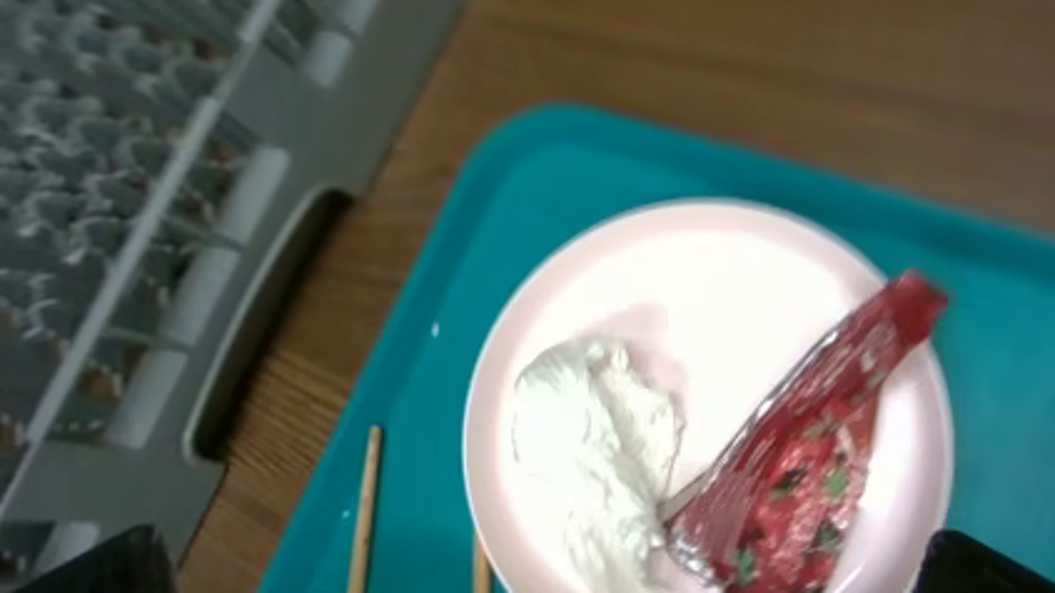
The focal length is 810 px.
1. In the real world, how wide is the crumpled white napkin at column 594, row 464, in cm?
roughly 6 cm
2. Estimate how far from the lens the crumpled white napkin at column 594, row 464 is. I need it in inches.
13 in or so.
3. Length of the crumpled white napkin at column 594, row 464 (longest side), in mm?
Roughly 100 mm.
